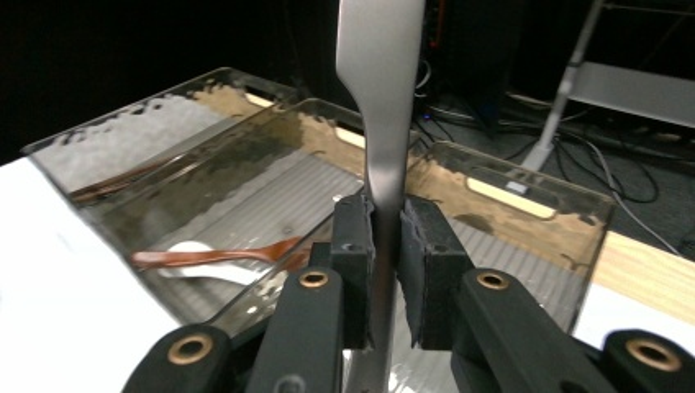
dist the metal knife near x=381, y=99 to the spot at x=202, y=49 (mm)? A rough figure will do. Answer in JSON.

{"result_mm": 1279}

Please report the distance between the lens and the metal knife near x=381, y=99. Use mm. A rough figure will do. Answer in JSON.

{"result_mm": 82}

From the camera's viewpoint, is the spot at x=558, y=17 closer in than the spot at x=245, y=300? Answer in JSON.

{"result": false}

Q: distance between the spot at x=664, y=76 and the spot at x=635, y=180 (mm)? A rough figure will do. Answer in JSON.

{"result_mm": 387}

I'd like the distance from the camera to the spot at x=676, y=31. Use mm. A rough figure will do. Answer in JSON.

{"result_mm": 1166}

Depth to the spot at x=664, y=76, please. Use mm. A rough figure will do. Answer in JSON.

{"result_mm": 1218}

